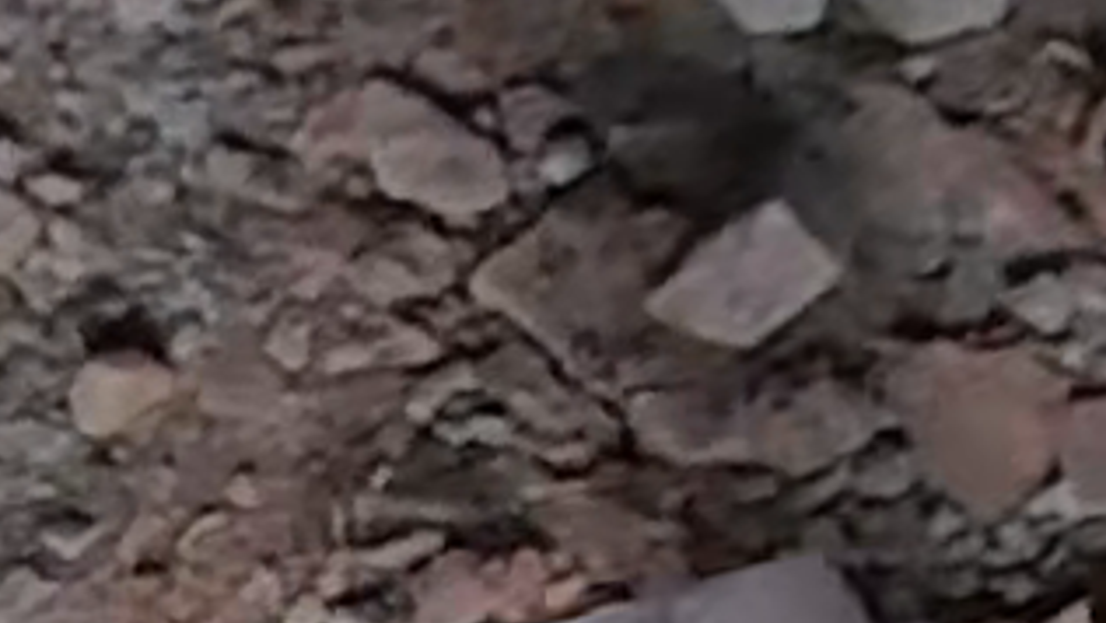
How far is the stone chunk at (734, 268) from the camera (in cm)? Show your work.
Edge pixels: (679, 337), (809, 228)
True span ≈ 12.1 cm
Span in the image = √((809 − 679)² + (337 − 228)²) = 170 px
Focal length ≈ 2390 px
Depth = focal length × true span ÷ span in the image = 2390 × 12.1 ÷ 170 = 170.1 cm
